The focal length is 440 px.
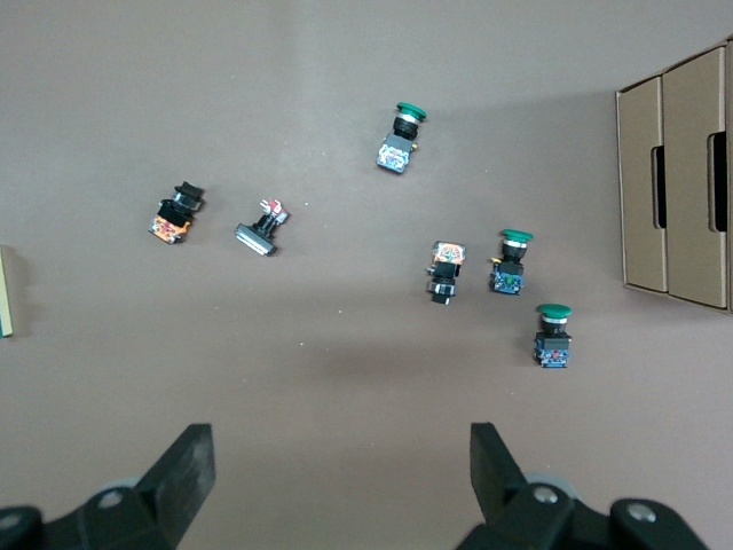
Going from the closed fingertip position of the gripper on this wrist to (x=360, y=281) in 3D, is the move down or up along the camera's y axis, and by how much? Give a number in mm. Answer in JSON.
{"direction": "up", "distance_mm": 54}

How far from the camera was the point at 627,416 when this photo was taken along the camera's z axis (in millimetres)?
594

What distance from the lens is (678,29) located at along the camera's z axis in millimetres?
527

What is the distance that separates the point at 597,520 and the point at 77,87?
2.208ft

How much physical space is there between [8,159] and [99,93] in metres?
0.146

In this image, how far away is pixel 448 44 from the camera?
533 millimetres

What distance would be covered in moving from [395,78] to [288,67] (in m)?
0.132

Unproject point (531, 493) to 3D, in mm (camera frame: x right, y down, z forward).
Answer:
(39, 52, 106)

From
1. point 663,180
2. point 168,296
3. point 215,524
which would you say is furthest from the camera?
point 215,524

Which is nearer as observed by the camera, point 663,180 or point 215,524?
point 663,180

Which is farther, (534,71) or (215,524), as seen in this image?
(215,524)

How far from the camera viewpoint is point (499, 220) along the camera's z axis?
0.561 metres

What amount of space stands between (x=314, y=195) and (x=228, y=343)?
0.740ft

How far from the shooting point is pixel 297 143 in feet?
1.806

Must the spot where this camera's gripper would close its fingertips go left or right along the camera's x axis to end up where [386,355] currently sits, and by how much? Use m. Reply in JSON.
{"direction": "right", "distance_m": 0.033}

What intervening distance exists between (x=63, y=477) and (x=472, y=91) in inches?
29.81

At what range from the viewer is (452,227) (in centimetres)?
56.3

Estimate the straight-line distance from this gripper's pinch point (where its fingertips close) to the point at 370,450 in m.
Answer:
0.476

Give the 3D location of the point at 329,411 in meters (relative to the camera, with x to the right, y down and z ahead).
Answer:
(-0.054, 0.182, 0.598)

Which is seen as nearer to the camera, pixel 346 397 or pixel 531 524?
pixel 531 524

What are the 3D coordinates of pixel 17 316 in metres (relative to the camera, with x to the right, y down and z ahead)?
(-0.469, 0.053, 0.585)

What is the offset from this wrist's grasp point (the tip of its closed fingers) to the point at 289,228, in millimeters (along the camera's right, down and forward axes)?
(-91, -121, 401)

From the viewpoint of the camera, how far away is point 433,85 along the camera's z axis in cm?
53.9

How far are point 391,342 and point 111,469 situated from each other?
16.97 inches

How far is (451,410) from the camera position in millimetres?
595

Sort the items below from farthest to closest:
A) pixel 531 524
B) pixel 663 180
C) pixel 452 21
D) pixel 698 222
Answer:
pixel 452 21 → pixel 663 180 → pixel 698 222 → pixel 531 524

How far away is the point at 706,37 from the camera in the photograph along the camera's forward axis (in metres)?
0.528
